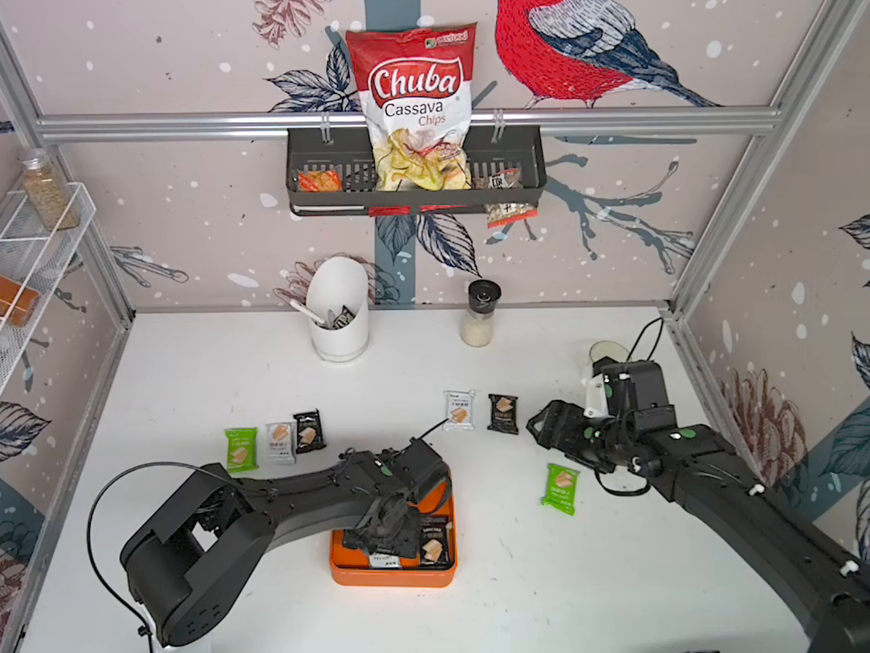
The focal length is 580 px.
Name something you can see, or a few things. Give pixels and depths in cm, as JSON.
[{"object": "white drycake cookie packet", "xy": [461, 403], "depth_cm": 106.1}, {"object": "red Chuba chips bag", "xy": [416, 83], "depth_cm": 82.0}, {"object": "black hanging wire basket", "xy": [329, 169], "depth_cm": 94.1}, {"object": "grain filled glass jar", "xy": [58, 211], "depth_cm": 86.4}, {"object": "glass spice jar black lid", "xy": [478, 326], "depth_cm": 113.5}, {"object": "white utensil holder", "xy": [338, 288], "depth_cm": 109.2}]
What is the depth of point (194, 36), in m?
0.87
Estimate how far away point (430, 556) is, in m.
0.86
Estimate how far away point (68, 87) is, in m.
0.92
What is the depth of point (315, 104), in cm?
95.6
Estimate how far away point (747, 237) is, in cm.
106.6
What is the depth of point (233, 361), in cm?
111.1
